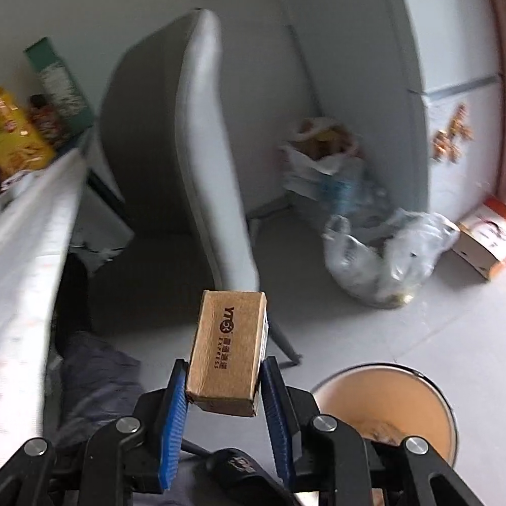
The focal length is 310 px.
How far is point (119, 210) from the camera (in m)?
1.029
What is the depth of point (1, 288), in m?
0.301
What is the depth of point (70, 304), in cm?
64.1
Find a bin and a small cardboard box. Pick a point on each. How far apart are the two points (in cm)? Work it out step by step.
Bin: at (416, 410), depth: about 39.7 cm
Small cardboard box: at (228, 351), depth: about 11.4 cm
Gap across the image: about 34.9 cm
Depth gap = 39.7 - 11.4 = 28.3 cm
Total distance = sqrt(gap across the image^2 + depth gap^2) = sqrt(34.9^2 + 28.3^2) = 44.9 cm
